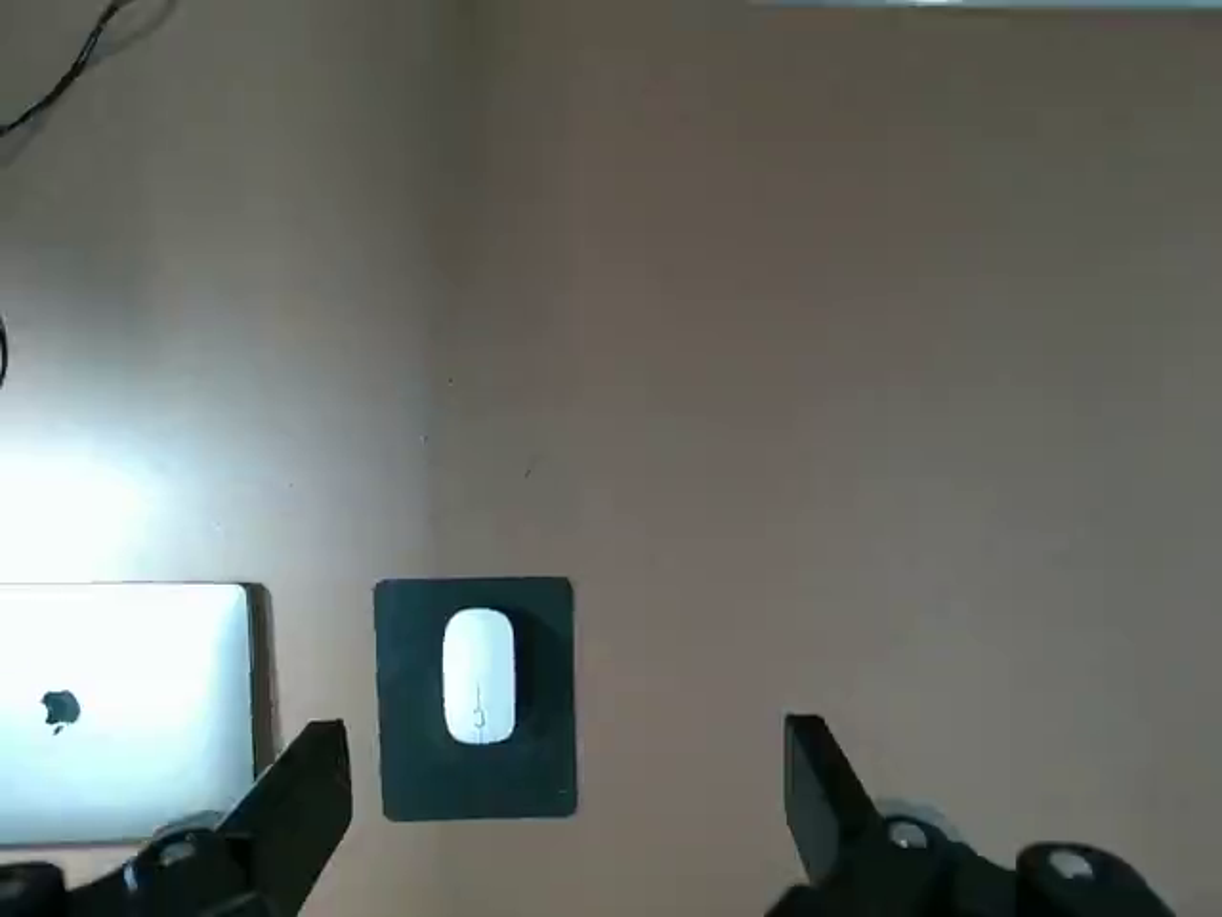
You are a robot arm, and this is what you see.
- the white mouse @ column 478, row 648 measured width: 5.6 centimetres
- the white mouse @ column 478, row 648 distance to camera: 58.2 centimetres
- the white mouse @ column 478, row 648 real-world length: 11.0 centimetres
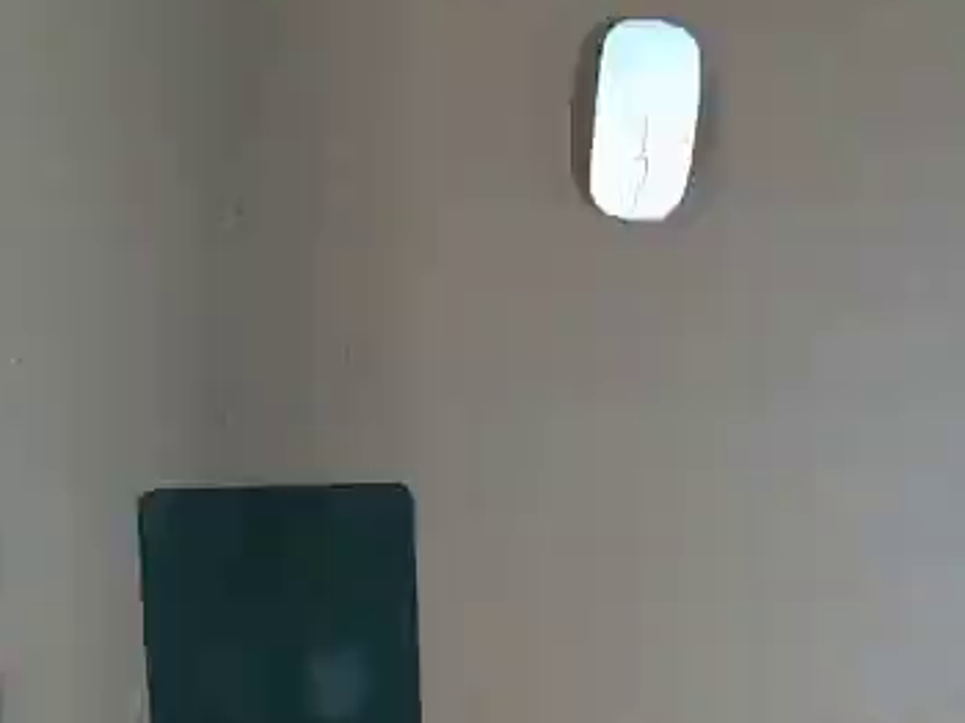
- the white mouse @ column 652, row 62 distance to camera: 60.1 centimetres
